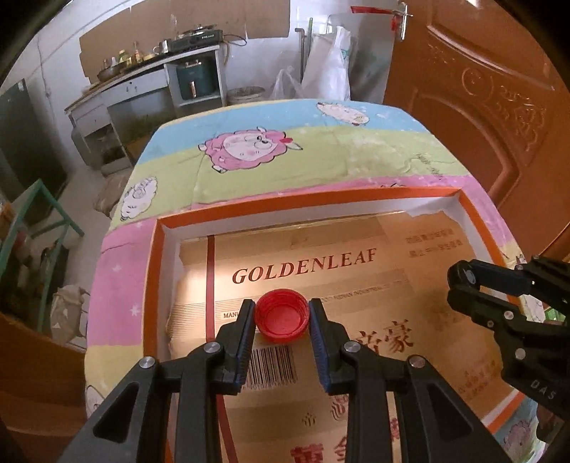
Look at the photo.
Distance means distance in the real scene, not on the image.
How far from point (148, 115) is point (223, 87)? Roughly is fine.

26 inches

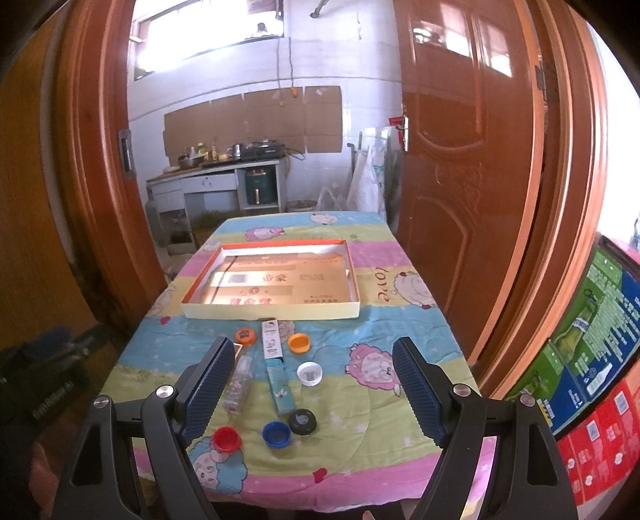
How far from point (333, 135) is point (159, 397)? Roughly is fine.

92 inches

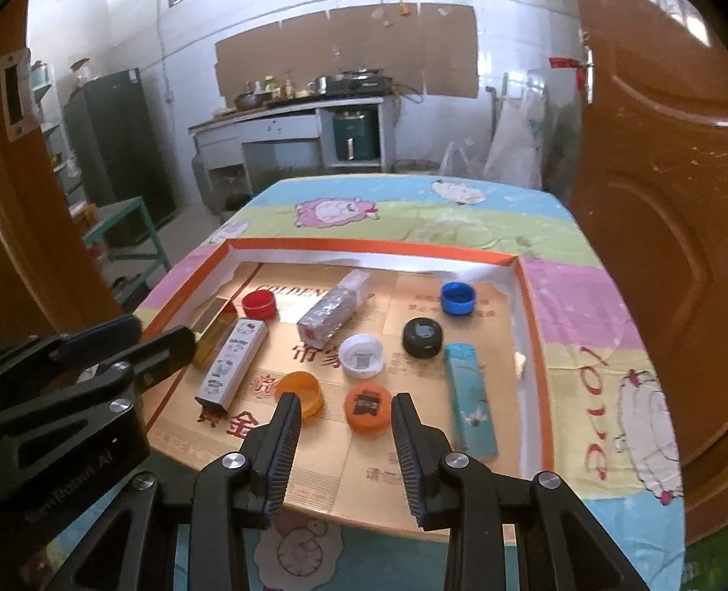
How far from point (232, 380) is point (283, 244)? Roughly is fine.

6 inches

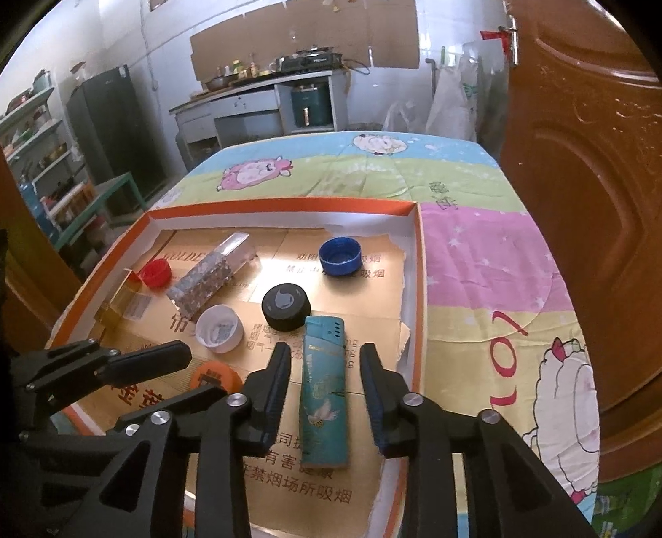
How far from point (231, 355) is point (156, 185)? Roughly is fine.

113 inches

